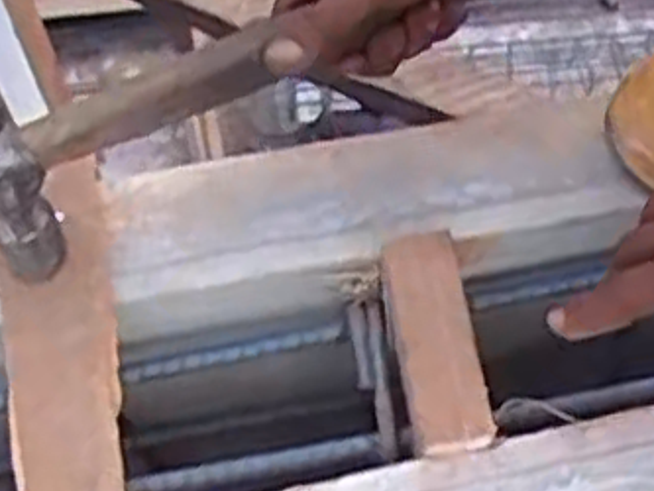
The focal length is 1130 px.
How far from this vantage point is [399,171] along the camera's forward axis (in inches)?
22.73

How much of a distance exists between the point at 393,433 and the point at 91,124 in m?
0.20

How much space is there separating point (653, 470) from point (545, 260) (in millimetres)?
116

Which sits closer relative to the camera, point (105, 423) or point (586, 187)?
point (105, 423)

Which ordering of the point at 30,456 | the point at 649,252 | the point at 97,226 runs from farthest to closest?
the point at 97,226 > the point at 30,456 > the point at 649,252

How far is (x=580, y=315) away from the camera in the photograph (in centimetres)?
44.5

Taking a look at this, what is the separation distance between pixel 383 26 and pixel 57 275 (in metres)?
0.20

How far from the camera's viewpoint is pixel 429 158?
1.902 ft

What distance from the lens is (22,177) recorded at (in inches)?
18.92

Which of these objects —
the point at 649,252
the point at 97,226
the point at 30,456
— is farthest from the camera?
the point at 97,226

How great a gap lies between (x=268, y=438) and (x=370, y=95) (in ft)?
0.72

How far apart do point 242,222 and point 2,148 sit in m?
0.14

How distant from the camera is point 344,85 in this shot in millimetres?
558

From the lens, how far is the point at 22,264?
51.9 centimetres

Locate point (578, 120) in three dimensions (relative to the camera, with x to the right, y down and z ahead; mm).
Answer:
(129, -64, 586)

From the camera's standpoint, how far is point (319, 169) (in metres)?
0.58

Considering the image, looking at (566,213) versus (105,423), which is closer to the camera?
(105,423)

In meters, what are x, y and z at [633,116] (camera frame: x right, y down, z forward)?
(0.145, -0.061, 0.542)

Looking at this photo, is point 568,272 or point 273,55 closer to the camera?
point 273,55

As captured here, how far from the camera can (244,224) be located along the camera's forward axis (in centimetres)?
56.8

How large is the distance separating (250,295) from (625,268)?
7.99 inches

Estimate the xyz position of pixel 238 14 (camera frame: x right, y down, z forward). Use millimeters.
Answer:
(-86, -225, 1101)

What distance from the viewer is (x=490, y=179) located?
57.0 centimetres
